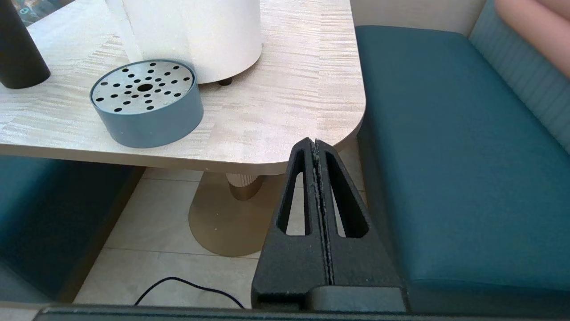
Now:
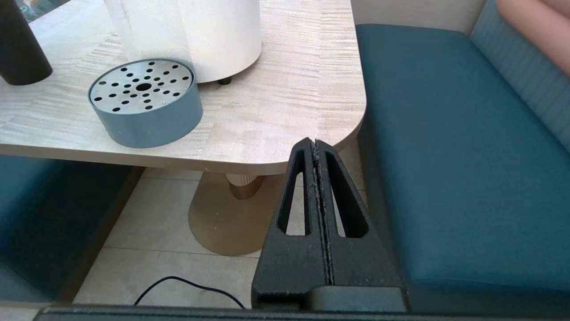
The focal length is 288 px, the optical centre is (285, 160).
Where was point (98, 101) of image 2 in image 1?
[99, 102]
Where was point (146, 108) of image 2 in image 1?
[147, 108]
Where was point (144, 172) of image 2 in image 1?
[144, 173]
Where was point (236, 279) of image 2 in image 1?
[236, 279]
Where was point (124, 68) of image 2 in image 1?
[125, 69]
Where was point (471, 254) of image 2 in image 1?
[470, 254]
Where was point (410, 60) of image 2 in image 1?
[409, 61]
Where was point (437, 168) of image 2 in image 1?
[437, 168]
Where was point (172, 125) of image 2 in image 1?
[173, 125]
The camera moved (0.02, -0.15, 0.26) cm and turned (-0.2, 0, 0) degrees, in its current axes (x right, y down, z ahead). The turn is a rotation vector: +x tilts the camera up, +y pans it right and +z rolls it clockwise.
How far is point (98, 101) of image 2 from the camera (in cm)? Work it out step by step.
In image 1: (99, 102)
Lens distortion: small
Without the rotation = (99, 102) rotated by (0.2, 0, 0) degrees = (99, 101)
Parallax in x = 99 - 98 = 1 px, too small to triangulate
Estimated depth ≈ 31.7 cm
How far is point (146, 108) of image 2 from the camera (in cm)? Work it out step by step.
In image 1: (147, 108)
Lens distortion: small
Without the rotation = (147, 108) rotated by (0.2, 0, 0) degrees = (147, 107)
Parallax in x = 147 - 146 = 1 px, too small to triangulate
Estimated depth ≈ 30.9 cm
